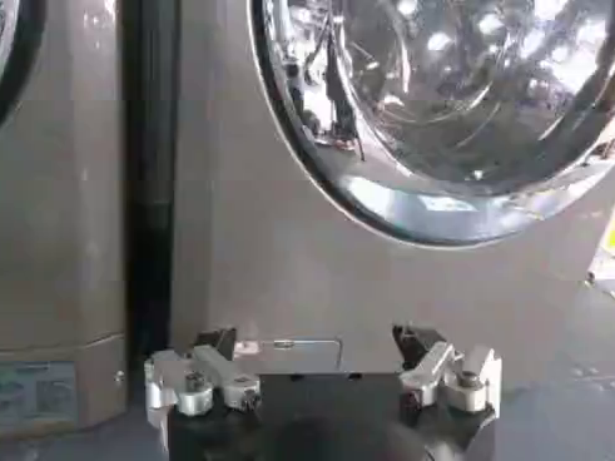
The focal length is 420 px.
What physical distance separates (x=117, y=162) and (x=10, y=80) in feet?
0.418

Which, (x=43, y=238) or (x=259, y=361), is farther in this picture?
(x=259, y=361)

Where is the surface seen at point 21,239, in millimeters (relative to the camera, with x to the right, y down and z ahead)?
(-333, 11, 473)

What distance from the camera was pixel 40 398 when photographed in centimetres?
54.4

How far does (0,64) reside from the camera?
15.55 inches

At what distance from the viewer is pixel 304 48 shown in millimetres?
493

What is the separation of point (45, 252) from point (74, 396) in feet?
0.710

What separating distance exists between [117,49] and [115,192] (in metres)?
0.161

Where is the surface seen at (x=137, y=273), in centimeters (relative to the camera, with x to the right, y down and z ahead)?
(-25.3, 6.4, 60.8)

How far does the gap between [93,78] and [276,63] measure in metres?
0.203

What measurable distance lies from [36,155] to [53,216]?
0.233 feet

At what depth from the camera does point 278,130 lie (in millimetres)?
539

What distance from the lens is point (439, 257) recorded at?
684mm

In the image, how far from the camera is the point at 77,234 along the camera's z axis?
49.2cm

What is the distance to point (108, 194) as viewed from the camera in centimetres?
49.3

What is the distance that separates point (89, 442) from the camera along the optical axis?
57.6 cm

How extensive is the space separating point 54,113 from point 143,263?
0.246 m

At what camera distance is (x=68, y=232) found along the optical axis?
48.7 cm

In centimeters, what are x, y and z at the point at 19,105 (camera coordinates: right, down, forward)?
(-30.0, -12.9, 42.4)
